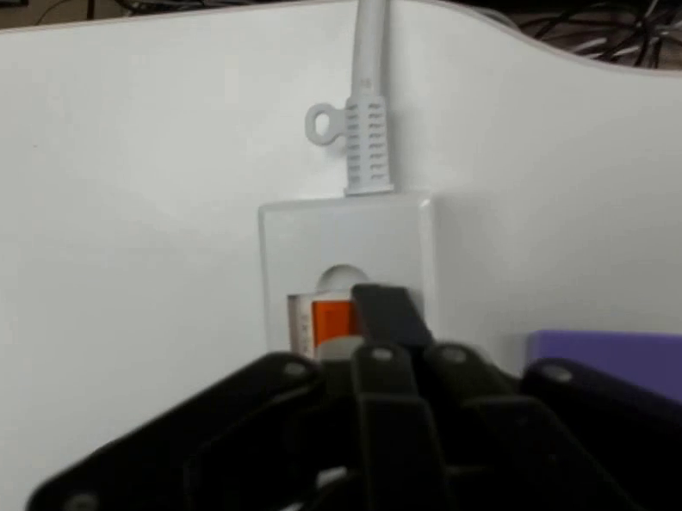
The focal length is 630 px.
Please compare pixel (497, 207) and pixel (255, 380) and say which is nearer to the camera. pixel (255, 380)
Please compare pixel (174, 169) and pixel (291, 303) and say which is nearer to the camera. pixel (291, 303)
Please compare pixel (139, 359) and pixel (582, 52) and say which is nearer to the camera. pixel (139, 359)
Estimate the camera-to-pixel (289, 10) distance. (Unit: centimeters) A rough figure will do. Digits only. 21
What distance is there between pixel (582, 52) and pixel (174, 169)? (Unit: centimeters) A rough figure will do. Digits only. 77
